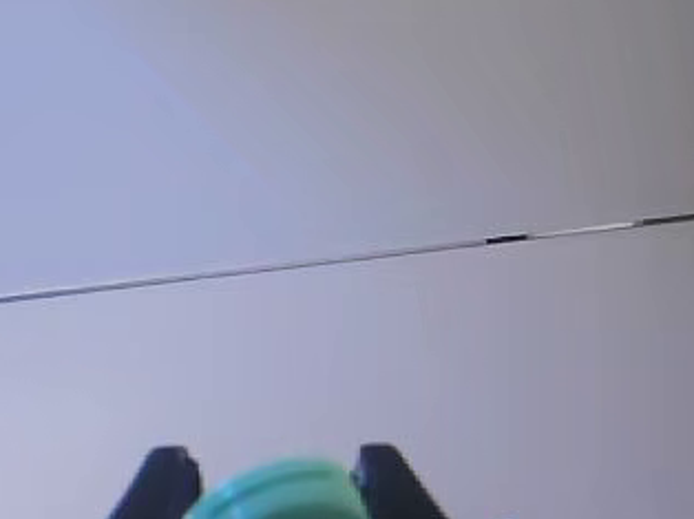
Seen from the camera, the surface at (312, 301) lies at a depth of 116.4 cm.
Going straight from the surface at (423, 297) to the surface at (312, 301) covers 11.8 cm.
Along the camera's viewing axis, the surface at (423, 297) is 115.5 cm out.
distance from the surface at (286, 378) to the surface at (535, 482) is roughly 28.0 cm
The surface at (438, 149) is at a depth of 115.4 cm.
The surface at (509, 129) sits 114.8 cm from the camera.
